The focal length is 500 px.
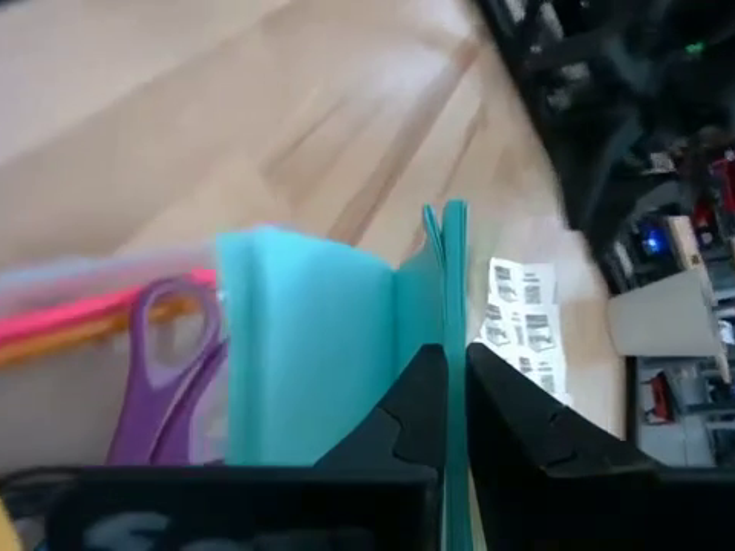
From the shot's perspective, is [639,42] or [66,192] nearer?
[66,192]

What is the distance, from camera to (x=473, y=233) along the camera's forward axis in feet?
1.59

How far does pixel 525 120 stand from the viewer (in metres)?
0.69

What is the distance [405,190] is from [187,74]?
0.19 m

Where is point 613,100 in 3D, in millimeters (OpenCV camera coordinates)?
(157, -112, 305)

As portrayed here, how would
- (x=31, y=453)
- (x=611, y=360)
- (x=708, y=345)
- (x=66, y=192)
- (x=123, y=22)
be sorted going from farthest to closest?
(x=611, y=360) > (x=708, y=345) > (x=123, y=22) > (x=66, y=192) > (x=31, y=453)

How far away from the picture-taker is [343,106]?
36.0 centimetres

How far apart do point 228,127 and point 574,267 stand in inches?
23.64

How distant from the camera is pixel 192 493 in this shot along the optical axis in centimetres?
3.6

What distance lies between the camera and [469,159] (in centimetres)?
51.2

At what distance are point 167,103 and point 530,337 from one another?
0.43 metres

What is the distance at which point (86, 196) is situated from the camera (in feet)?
0.68

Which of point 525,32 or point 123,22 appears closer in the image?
point 123,22

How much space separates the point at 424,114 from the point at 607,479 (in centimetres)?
44.9

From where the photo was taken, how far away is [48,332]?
0.18 m

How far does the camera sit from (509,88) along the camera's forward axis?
660 mm

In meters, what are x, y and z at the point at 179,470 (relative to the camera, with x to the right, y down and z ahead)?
(-0.013, 0.014, 0.036)

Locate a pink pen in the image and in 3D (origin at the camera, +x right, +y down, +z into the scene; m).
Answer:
(55, 325), at (-0.113, 0.018, 0.187)

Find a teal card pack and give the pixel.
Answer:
[323, 352]
